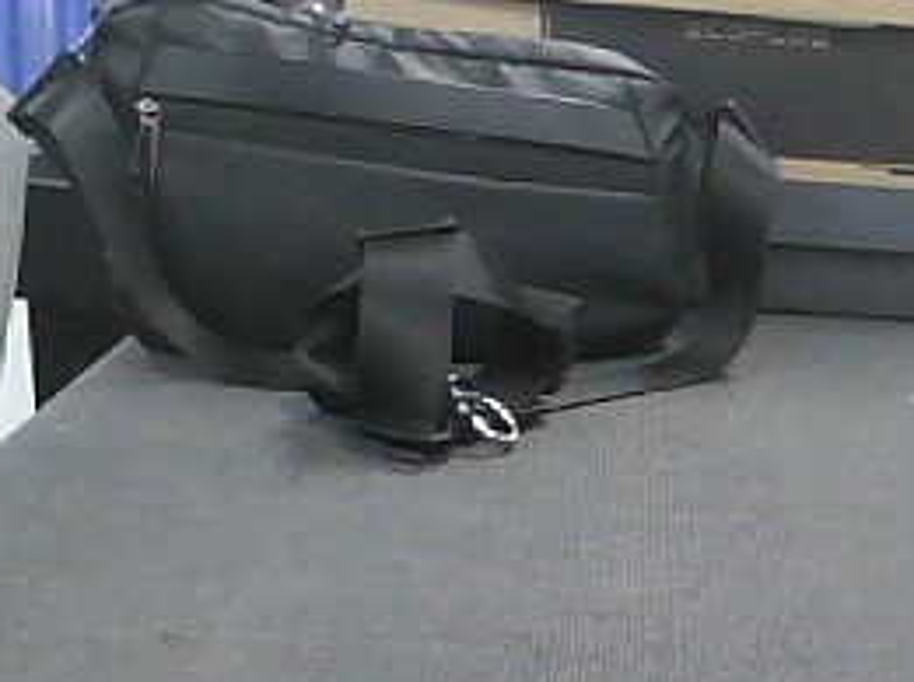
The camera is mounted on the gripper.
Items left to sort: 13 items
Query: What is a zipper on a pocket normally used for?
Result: It is used to open and close the pocket so that things inside stay put.
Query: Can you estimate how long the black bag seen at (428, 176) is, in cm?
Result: 34.7
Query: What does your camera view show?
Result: A black bag with a long strap is resting on a grey surface, with boxes behind it.
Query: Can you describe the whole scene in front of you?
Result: I see a black bag standing on a grey textured surface, with its wide strap draped around the front and a shiny metal ring near the strap. Behind it are dark and light brown box-like objects. Something blue is visible at the upper left edge.
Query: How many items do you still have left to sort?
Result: I have 13 items left to sort.
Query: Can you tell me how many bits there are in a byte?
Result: There are eight bits in a byte.
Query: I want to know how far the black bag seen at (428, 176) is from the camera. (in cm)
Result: 82.8
